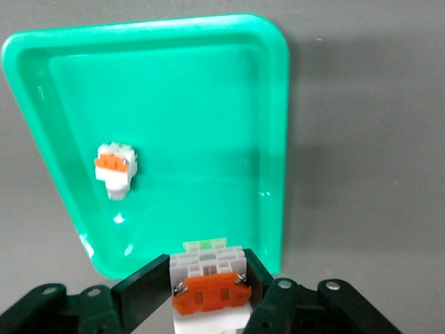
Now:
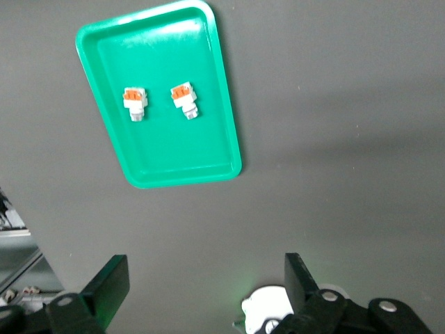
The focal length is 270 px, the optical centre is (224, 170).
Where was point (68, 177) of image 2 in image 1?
[2, 245]
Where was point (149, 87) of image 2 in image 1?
[143, 145]
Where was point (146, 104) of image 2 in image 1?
[135, 171]
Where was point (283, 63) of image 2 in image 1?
[383, 144]
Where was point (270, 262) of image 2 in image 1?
out of view
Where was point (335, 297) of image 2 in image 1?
on the gripper
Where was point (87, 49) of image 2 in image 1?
[28, 73]
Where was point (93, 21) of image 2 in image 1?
[42, 19]
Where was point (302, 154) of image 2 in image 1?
[369, 264]
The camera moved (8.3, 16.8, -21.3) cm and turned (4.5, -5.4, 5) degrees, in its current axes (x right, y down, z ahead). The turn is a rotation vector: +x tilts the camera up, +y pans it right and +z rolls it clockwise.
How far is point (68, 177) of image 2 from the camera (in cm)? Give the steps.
In image 1: (2, 245)
Lens distortion: small
Corrected for the turn = (2, 245) rotated by (-4.5, 5.4, -5) degrees = (44, 280)
Parallax in y = 280 - 177 = 103 px
Pixels from centre = 280 - 170 = 110 px
Depth = (focal length × move down - pixels from centre × move ahead) / parallax = (270 × 16.8 - 110 × (-21.3)) / 103 = (4536 - (-2343)) / 103 = 6879 / 103 = 66.8 cm
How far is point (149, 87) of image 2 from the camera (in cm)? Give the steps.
In image 1: (143, 145)
Lens distortion: small
Corrected for the turn = (143, 145) rotated by (-4.5, 5.4, -5) degrees = (169, 172)
Parallax in y = 172 - 87 = 85 px
Pixels from centre = 172 - 170 = 2 px
Depth = (focal length × move down - pixels from centre × move ahead) / parallax = (270 × 16.8 - 2 × (-21.3)) / 85 = (4536 - (-42.6)) / 85 = 4578.6 / 85 = 53.9 cm
